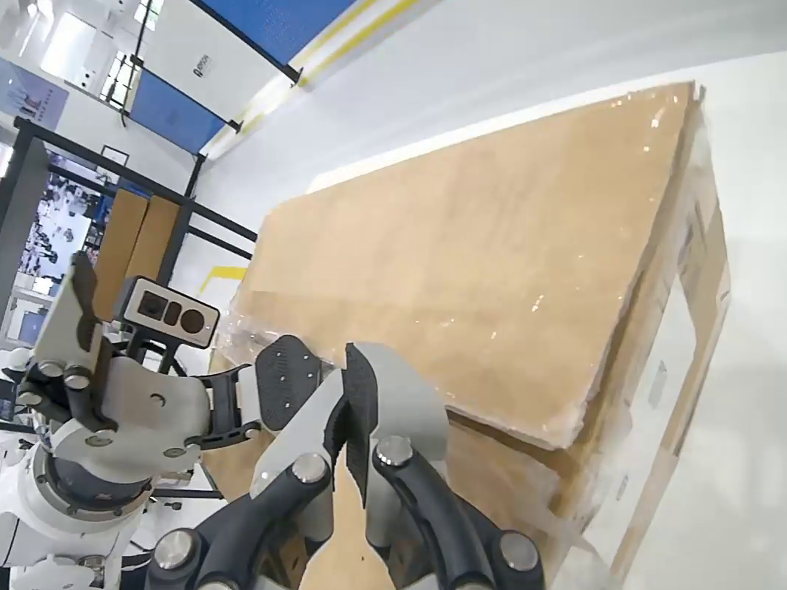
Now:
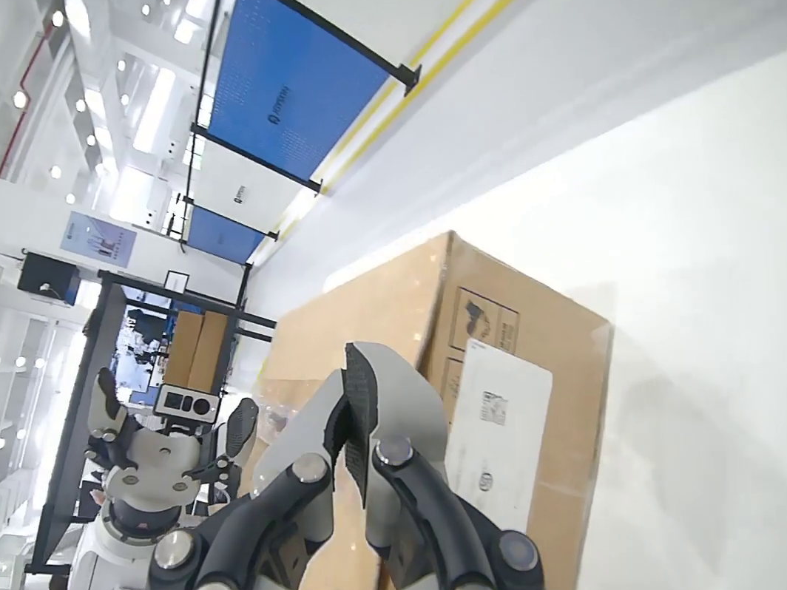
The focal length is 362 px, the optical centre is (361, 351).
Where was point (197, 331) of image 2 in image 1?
[139, 222]
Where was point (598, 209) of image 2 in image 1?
[726, 144]
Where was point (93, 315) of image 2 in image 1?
[2, 183]
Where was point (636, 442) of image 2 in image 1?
[726, 433]
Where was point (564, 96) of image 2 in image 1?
[600, 31]
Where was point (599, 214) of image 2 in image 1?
[726, 150]
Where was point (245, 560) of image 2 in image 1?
on the gripper
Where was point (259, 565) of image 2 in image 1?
on the gripper
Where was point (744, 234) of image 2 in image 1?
out of view
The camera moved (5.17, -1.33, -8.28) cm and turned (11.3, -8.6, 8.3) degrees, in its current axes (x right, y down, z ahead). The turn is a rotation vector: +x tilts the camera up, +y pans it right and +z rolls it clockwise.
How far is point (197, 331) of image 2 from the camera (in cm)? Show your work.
In image 1: (139, 222)
Lens distortion: small
Corrected for the turn = (139, 222) rotated by (-11.3, 8.6, -8.3) degrees = (205, 330)
Shift in x = 205 - 197 = 8 px, too small to triangulate
Estimated depth: about 97.4 cm
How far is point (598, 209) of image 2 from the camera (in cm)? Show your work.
In image 1: (726, 144)
Lens distortion: too large to triangulate
Estimated depth: about 27.6 cm
